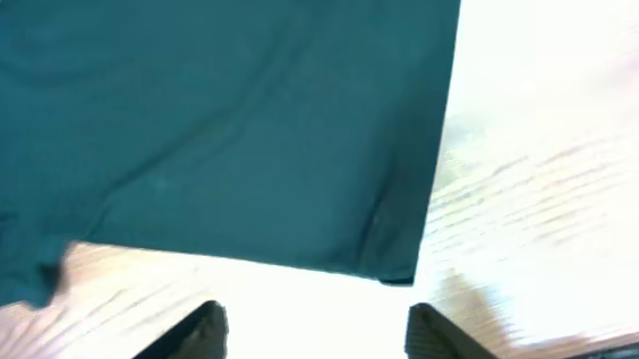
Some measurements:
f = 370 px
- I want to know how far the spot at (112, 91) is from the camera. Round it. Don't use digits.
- Fourteen inches.
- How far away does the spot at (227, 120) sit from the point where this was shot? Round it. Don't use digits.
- Fourteen inches.
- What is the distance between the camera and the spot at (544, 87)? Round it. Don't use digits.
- Twelve inches.
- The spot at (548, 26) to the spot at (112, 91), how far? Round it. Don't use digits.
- Sixteen inches.
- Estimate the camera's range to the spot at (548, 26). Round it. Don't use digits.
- Twelve inches.
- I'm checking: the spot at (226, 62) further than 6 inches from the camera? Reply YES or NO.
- YES.
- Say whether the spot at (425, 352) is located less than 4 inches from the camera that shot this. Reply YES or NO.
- YES.
